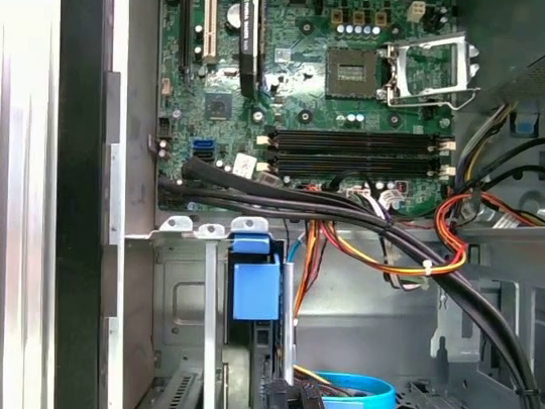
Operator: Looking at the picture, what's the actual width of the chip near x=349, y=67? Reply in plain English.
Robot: For the chip near x=349, y=67, the width is 0.041 m.
